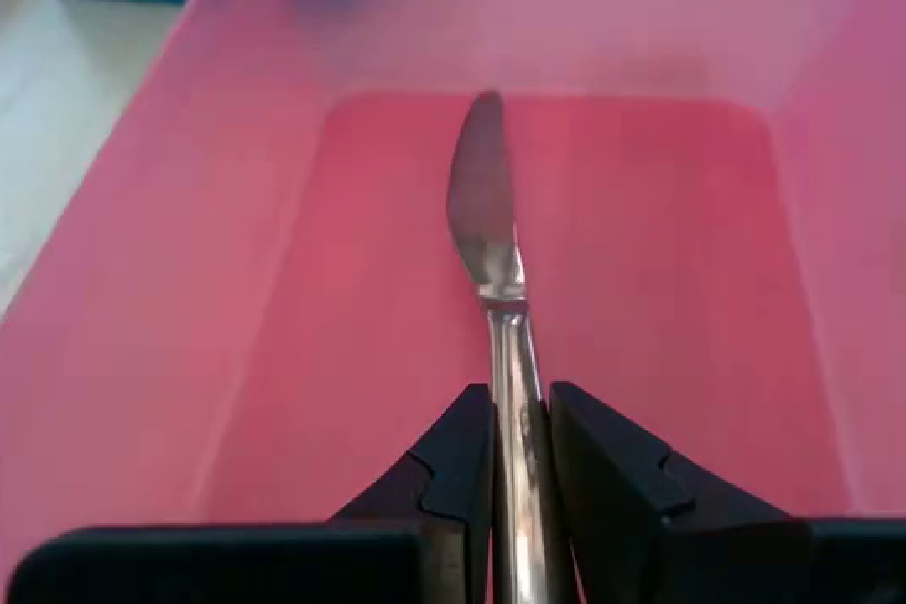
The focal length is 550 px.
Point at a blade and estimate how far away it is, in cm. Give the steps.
Pixel: (480, 210)
Endpoints: (447, 200), (510, 193)
Apparent span = sqrt((510 - 447)^2 + (200 - 193)^2) = 63 px
Physical span: about 1.8 cm
Depth = focal length * physical span / apparent span = 550 * 1.8 / 63 = 15.7 cm
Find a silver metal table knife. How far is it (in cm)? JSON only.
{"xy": [532, 552], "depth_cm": 8.2}
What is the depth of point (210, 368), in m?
0.16
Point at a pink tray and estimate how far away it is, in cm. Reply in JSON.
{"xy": [237, 344], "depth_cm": 16.4}
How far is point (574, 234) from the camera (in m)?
0.18
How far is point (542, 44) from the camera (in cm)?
20.7
